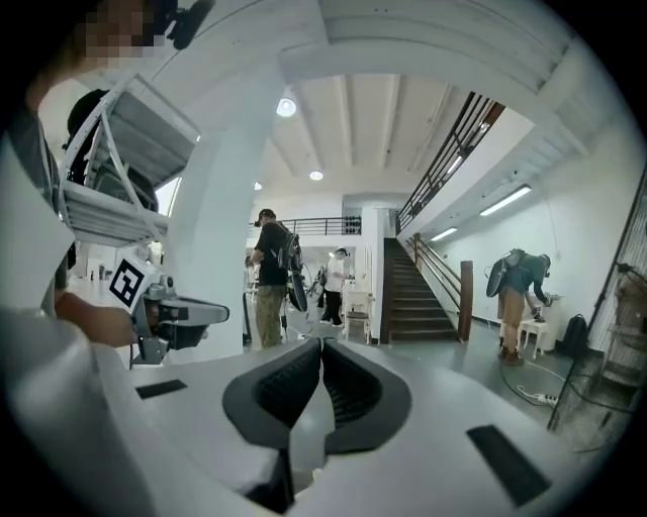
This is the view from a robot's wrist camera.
Input: Distance of the surface at (382, 143) from the lens?
1: 7.6m 2: 4.7m
Output: 2
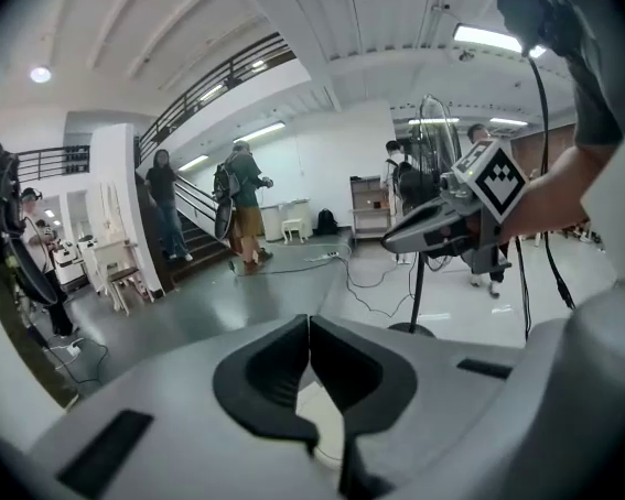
Input: Distance of the surface at (344, 133) from the lens?
1: 0.7m 2: 2.8m 3: 1.4m
Output: 2
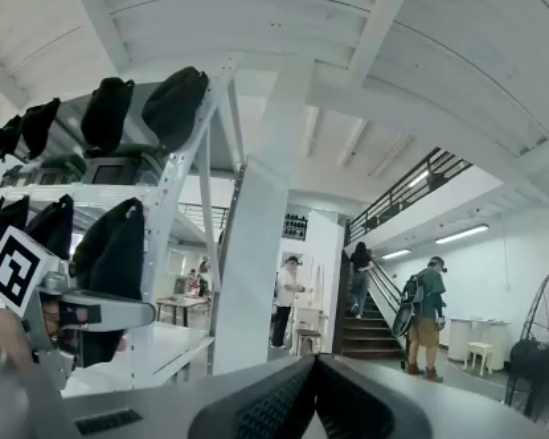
Input: Distance of the surface at (343, 102) from the lens?
1: 2.7m 2: 1.4m 3: 0.7m
Output: 2
